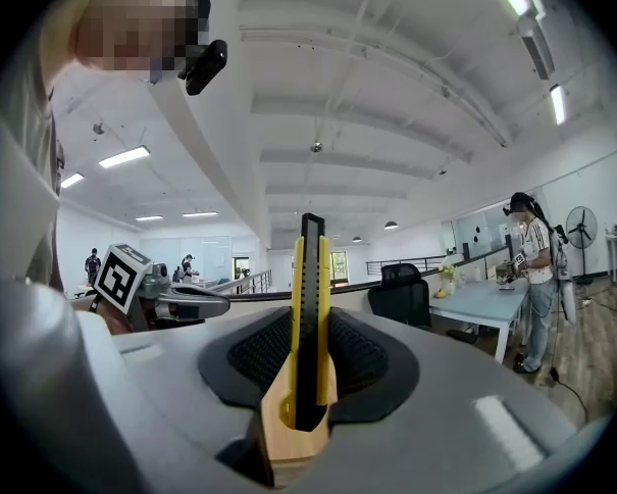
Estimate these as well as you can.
How far back from the lens is the spot at (x=189, y=254)?
(A) 10.56 m (B) 2.35 m (C) 4.99 m

C

What distance separates the spot at (x=367, y=129) from the camera?
(A) 1.65 m (B) 2.51 m

B

Is distance camera to the spot at (x=203, y=254) smaller than 10 m?
(A) No (B) Yes

B

i need the depth for the spot at (x=402, y=221)
(A) 1.31 m (B) 5.74 m (C) 2.74 m (D) 12.00 m

B

I'm trying to figure out if the spot at (x=288, y=103) or the spot at (x=259, y=160) is closer to the camera. Which?
(A) the spot at (x=288, y=103) (B) the spot at (x=259, y=160)

A

